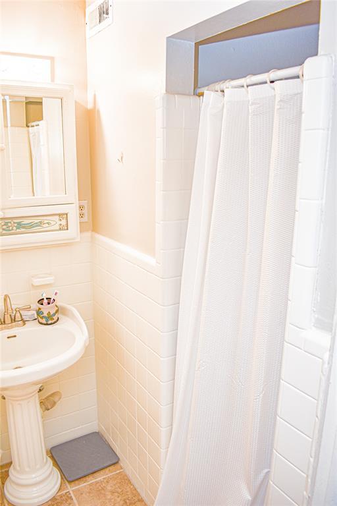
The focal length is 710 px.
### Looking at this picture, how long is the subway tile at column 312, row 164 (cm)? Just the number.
21

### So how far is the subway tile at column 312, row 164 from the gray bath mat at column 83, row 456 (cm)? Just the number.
203

